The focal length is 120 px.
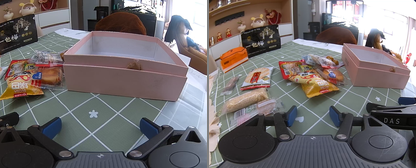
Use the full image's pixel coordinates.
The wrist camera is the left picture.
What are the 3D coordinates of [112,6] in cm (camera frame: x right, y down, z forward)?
(19.0, -153.6, 200.7)

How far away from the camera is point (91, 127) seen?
148 millimetres

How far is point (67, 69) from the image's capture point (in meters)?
0.179

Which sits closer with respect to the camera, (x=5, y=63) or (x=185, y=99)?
(x=185, y=99)

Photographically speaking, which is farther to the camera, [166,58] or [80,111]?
[166,58]

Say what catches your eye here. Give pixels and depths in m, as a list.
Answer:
- green tablecloth [83, 110]: 0.170 m

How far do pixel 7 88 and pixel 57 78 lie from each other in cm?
9.8

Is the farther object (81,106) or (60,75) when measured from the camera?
(60,75)

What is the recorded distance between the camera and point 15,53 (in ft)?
1.295

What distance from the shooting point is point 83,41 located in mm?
254

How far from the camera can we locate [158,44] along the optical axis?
0.301 meters

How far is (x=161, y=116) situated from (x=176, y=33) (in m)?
1.903

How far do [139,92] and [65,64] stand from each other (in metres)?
0.125

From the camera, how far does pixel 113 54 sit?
0.345m

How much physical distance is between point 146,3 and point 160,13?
33.4 cm

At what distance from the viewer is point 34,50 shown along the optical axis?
0.406 m

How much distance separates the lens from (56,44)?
45.2cm

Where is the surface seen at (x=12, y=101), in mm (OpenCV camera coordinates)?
(-172, 30, 176)
